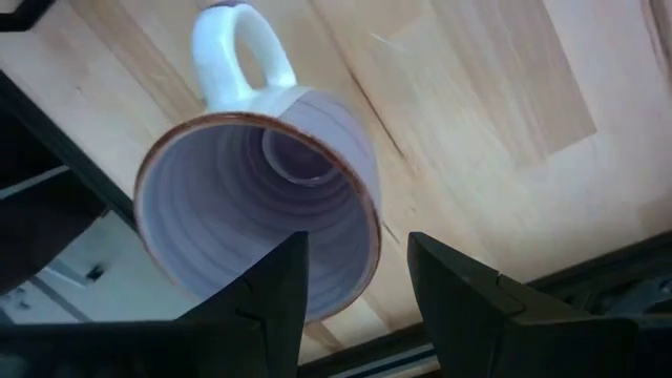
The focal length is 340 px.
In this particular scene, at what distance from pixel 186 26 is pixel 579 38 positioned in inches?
7.95

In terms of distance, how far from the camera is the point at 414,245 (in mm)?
104

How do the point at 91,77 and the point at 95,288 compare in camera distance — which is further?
the point at 95,288

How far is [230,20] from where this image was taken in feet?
0.355

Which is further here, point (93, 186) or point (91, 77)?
point (93, 186)

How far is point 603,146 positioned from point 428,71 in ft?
0.345

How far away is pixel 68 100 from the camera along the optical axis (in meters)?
0.215

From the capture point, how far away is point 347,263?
134mm

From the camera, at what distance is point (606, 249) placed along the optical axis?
215 millimetres

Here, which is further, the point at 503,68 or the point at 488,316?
the point at 503,68

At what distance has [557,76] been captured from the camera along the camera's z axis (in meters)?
0.173

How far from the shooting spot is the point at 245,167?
0.182 m

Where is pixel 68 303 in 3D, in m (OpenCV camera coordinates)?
(-1.127, 0.494, 1.436)

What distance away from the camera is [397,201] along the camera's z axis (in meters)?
0.219

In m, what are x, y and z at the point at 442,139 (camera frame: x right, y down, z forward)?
(0.062, -0.028, 0.197)

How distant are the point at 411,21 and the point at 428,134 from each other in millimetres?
61

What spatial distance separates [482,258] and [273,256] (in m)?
0.189
